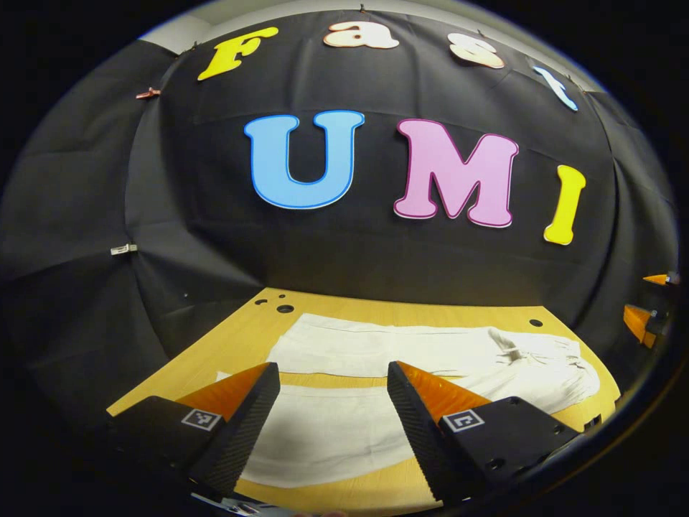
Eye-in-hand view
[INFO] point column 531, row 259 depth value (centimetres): 54.7
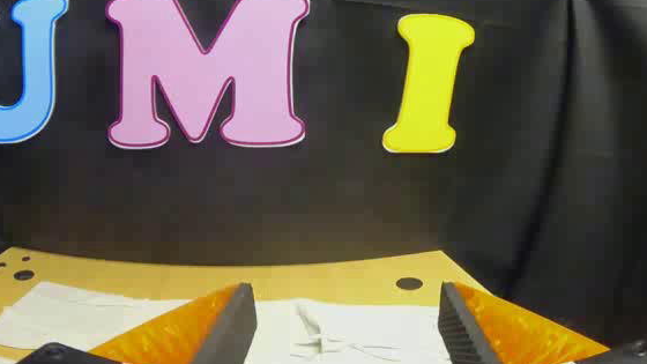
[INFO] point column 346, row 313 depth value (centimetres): 59.3
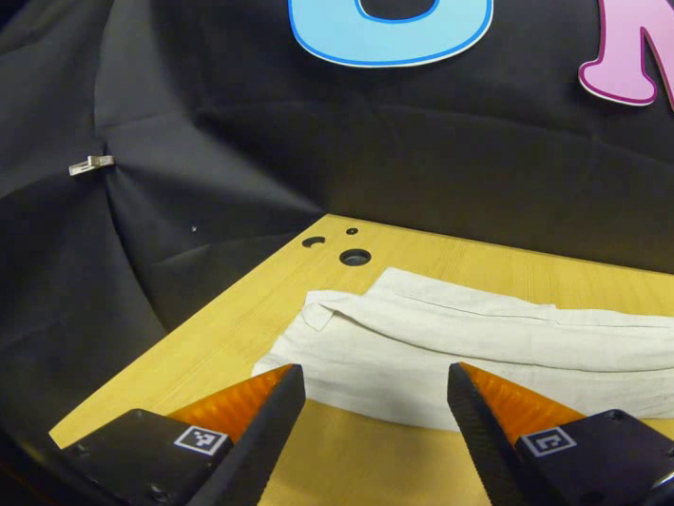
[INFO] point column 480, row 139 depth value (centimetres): 34.5
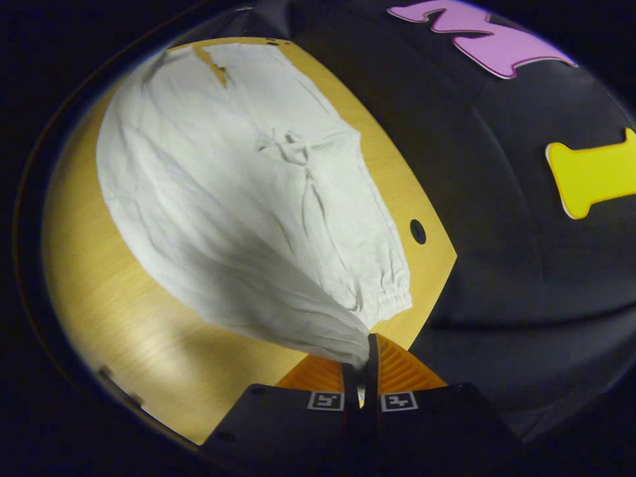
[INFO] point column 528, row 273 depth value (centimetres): 32.3
